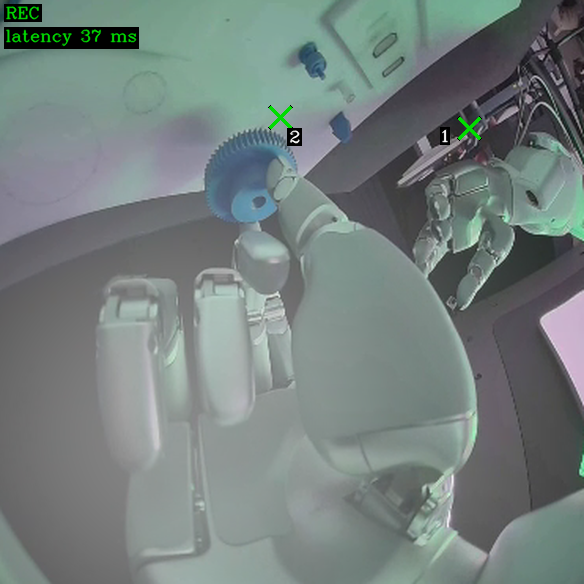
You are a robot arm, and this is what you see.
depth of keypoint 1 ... 83.8 cm
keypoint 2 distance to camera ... 15.2 cm
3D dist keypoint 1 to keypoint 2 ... 144.5 cm
